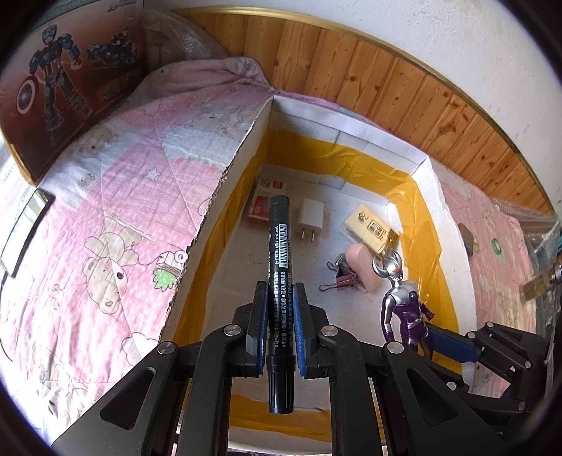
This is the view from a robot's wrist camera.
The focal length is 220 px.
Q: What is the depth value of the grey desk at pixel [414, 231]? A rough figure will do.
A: no grey desk visible
Q: In the actual world, point [147, 283] is how far from the open cardboard box at pixel [379, 132]? A rough figure will do.
A: 0.33 metres
